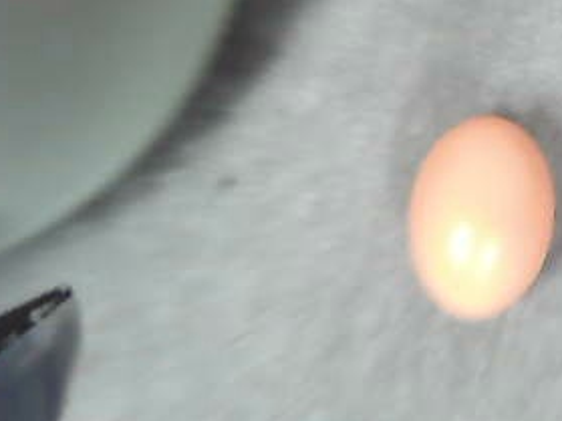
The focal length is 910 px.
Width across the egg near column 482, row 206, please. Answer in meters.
0.042 meters
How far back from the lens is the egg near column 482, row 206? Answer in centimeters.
25.7 centimeters
